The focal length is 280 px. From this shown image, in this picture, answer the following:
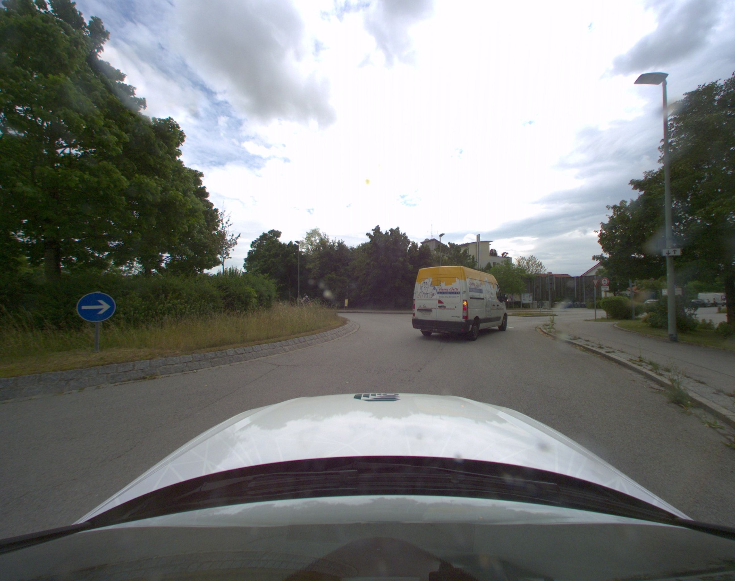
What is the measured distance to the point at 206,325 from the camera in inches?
318

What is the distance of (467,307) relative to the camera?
8752 mm

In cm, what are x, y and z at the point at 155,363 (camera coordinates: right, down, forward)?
(-401, 136, 508)

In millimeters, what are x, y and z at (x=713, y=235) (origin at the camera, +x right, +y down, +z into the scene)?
(10508, -1636, 8482)

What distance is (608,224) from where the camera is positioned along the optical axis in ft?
38.3

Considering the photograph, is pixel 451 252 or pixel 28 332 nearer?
pixel 28 332

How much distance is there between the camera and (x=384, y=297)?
105 ft

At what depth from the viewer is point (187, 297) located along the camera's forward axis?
29.3ft

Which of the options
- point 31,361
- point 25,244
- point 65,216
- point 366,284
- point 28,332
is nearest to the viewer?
point 31,361

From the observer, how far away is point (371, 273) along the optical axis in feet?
109

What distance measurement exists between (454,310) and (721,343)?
728 cm

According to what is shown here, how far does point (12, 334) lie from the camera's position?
17.5 feet

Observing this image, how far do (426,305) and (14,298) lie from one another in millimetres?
10817

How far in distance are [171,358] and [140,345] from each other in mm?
1545

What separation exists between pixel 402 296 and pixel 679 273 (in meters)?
26.2

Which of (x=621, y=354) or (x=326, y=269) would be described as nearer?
(x=621, y=354)

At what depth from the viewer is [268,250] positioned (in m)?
37.7

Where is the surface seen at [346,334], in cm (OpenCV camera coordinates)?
(-97, 165, 1001)

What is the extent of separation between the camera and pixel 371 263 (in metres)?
28.4

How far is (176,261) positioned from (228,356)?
47.5 ft

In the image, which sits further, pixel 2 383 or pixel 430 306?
pixel 430 306

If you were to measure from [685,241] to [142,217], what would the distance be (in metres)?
16.0

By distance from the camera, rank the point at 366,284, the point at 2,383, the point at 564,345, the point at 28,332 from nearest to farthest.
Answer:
the point at 2,383 < the point at 28,332 < the point at 564,345 < the point at 366,284
